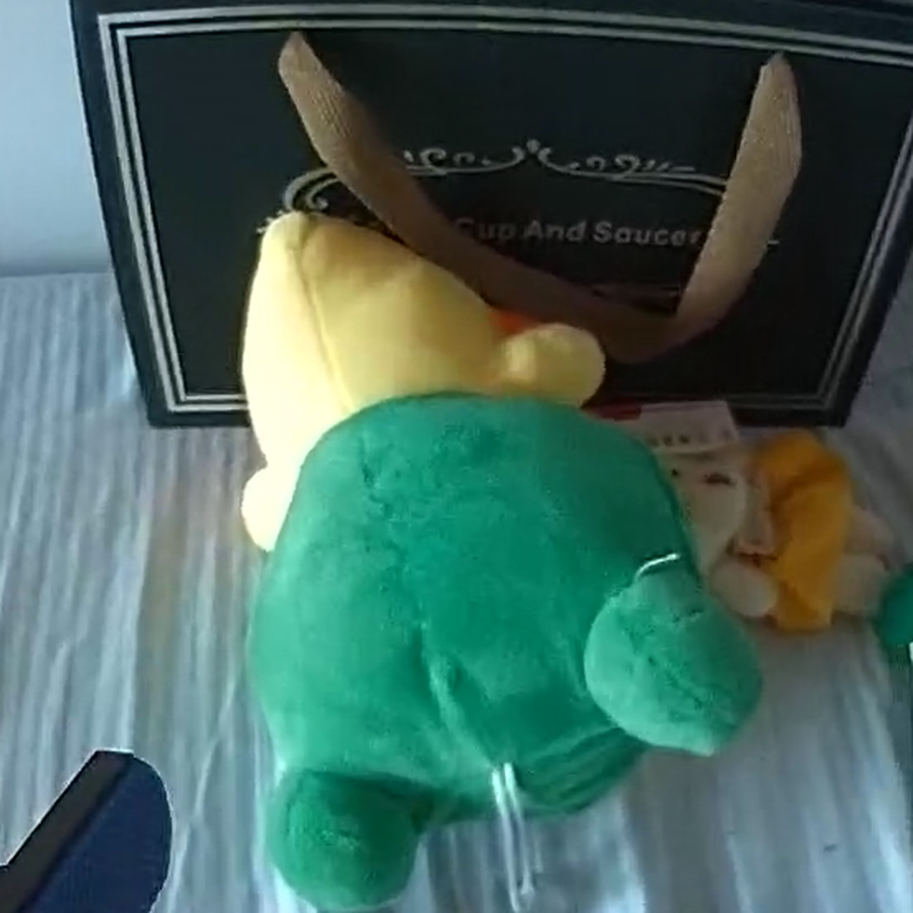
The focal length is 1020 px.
Prompt: how wide the green plush at (486,593) is in centimetres? Answer in JSON.
Response: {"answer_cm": 11.5}

Prompt: Which object lies further away from the lens, the black box at (560,86) or the green plush at (486,593)? Answer in JSON.
Response: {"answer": "black box"}

Prompt: The green plush at (486,593) is how far from the black box at (560,86) in centimetres? Answer in JSON.
Response: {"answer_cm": 15.4}

